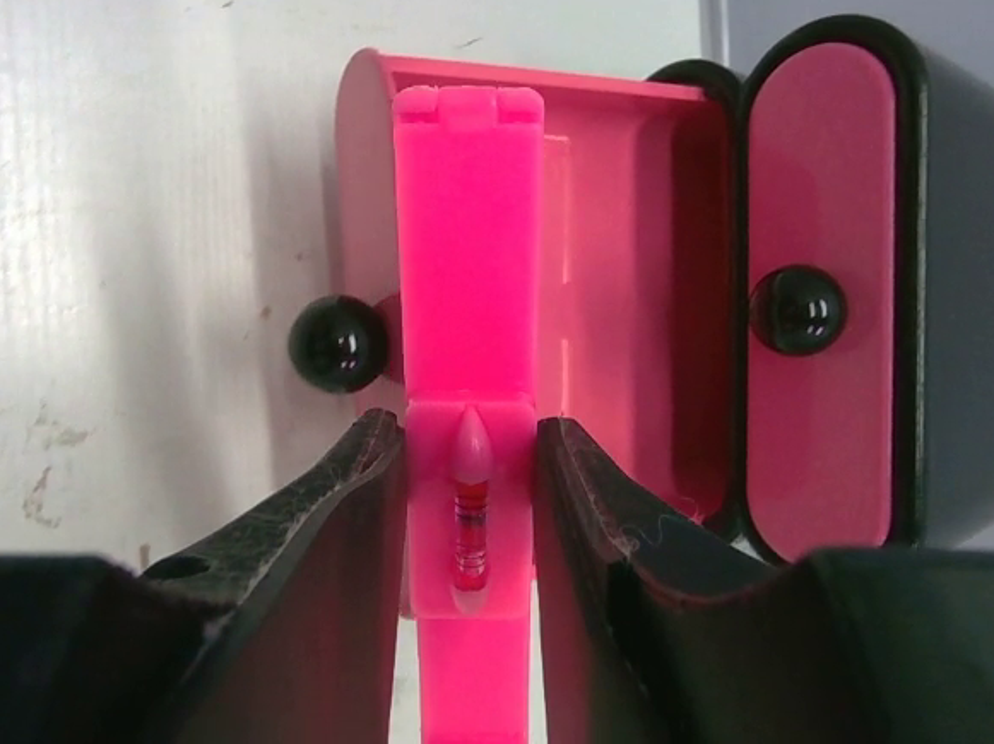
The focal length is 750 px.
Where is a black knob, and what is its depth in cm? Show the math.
Position in the image: (799, 303)
Opposite edges: (798, 265), (798, 354)
Size in pixels = 354 − 265 = 89 px
True size ≈ 2.9 cm
Distance = focal length × true size / size in pixels = 750 × 2.9 / 89 = 24.4 cm
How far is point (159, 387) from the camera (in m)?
0.259
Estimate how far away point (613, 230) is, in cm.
29.8
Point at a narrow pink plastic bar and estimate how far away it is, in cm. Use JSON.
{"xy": [466, 127], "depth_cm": 12.0}
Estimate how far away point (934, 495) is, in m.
0.235
